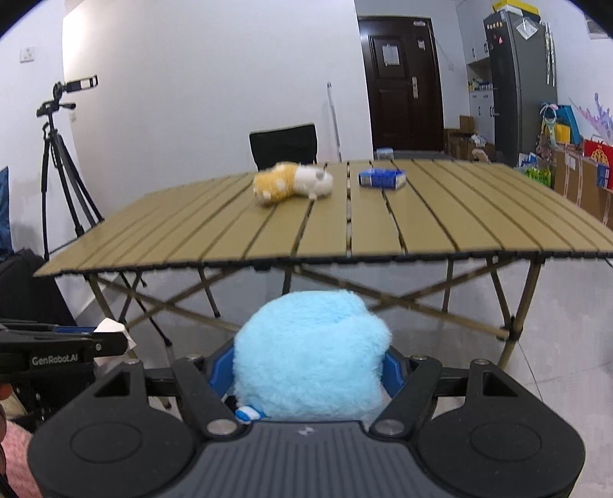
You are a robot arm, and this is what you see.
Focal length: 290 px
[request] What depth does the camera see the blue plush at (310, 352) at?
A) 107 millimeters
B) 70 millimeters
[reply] A
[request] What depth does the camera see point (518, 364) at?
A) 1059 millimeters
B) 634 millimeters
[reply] B
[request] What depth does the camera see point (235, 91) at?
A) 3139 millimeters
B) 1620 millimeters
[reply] B
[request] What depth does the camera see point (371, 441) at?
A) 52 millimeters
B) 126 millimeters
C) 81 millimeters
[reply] A
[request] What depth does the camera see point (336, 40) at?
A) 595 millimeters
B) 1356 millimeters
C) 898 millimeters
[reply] B
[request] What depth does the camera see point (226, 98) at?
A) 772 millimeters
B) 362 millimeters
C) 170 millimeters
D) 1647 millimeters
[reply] D
